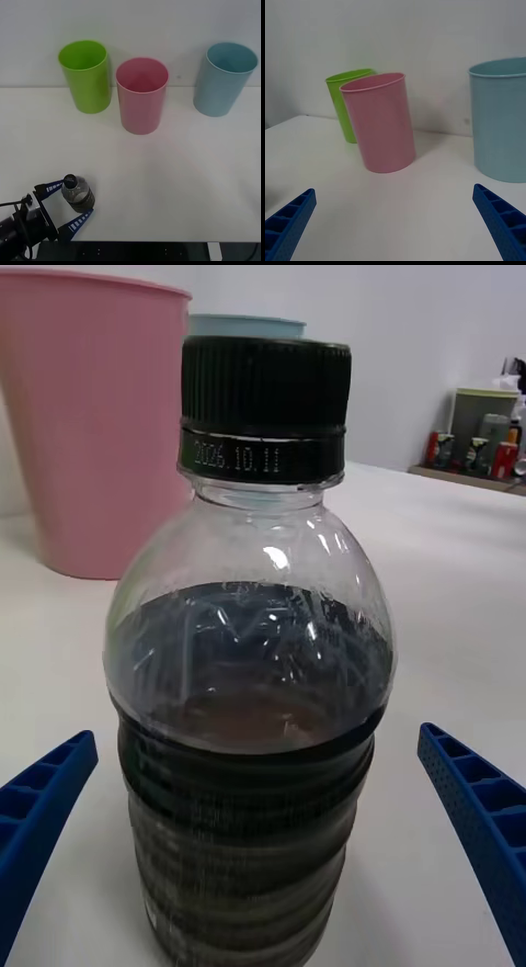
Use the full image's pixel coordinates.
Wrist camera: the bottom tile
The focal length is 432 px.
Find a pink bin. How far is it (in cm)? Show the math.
Location: (93, 419)
Opposite edges: (92, 579), (94, 275)
Apparent size = √((94 − 92)² + (579 − 275)²) = 304 px
Real size ≈ 22.8 cm
Distance = focal length × real size ÷ apparent size = 432 × 22.8 ÷ 304 = 32.4 cm
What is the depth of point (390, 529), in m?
0.552
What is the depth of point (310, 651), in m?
0.083
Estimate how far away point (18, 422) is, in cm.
33.9
